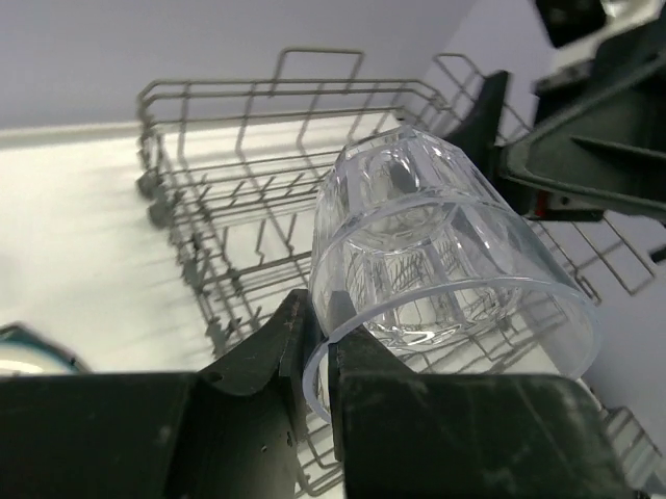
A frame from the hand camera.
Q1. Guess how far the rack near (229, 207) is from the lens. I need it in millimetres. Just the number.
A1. 588

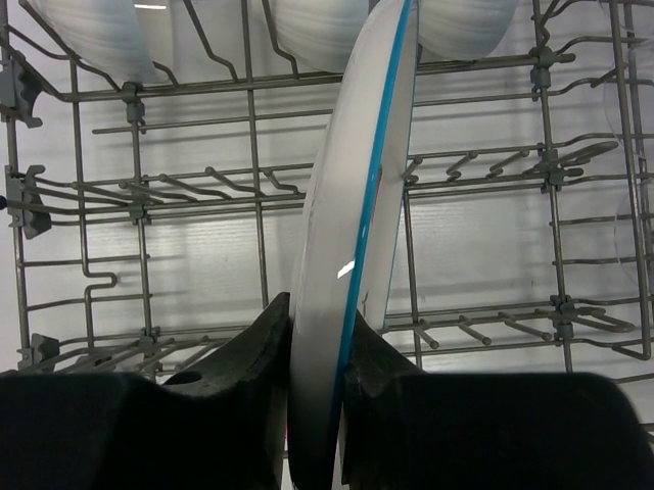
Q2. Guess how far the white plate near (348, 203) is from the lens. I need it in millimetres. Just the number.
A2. 90

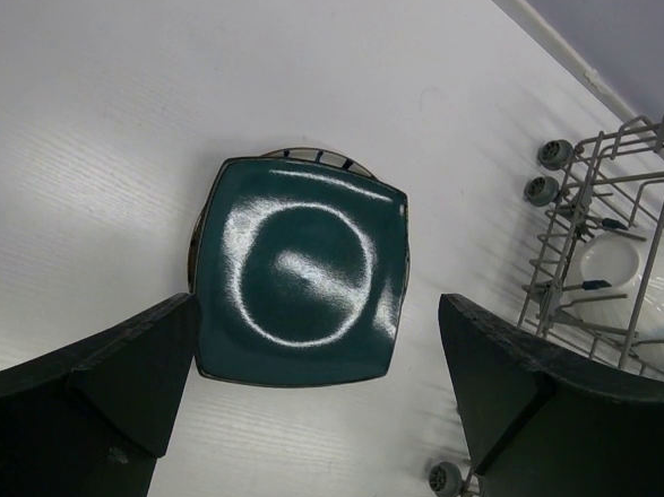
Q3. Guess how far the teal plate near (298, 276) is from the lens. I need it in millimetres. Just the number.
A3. 356

